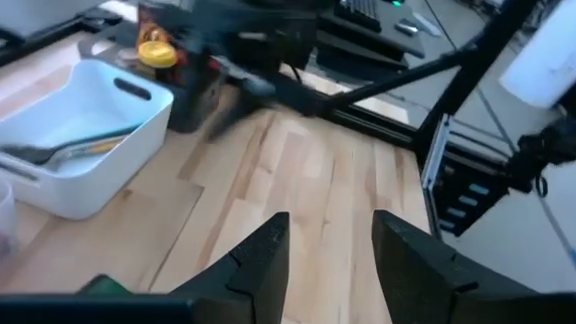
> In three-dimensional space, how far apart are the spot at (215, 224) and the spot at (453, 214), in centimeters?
59.7 cm
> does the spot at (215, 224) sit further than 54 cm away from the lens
no
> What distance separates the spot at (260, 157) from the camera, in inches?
21.2 in
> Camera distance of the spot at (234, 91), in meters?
0.655 m
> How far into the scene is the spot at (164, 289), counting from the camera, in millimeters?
345 mm
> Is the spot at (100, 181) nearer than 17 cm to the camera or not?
no
